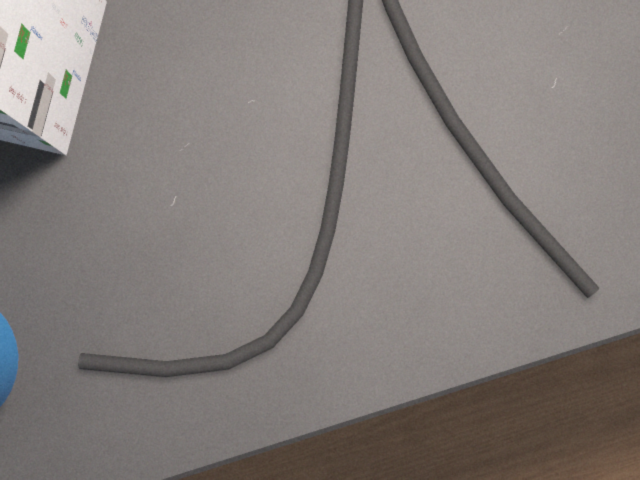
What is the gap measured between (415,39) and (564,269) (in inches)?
4.15

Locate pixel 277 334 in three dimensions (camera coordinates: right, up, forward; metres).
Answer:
(-0.016, -0.036, 0.375)

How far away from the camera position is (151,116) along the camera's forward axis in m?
0.389

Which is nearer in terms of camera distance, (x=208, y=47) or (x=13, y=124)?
(x=13, y=124)

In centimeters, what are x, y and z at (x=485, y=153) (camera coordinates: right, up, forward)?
(6.4, 3.3, 38.4)

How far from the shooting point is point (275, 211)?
1.265ft

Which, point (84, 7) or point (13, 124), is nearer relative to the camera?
point (13, 124)

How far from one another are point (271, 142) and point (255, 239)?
0.126 ft

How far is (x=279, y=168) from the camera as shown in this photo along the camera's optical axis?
1.270ft

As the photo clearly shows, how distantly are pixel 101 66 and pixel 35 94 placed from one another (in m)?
0.059

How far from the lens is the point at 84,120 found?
38.9 centimetres

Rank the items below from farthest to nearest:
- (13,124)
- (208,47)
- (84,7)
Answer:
(208,47) > (84,7) > (13,124)

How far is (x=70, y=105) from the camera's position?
377mm

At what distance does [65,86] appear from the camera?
36.6 cm

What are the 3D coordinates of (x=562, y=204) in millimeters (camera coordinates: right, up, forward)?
(94, 14, 386)

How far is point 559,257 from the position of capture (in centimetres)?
37.8

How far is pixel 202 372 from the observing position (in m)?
0.376

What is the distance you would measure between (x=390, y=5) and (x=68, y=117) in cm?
13.1

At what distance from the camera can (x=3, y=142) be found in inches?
15.29

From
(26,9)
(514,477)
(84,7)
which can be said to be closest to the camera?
(26,9)

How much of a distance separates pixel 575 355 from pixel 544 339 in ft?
2.198

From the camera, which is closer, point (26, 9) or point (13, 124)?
point (26, 9)

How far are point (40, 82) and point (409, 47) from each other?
139 mm
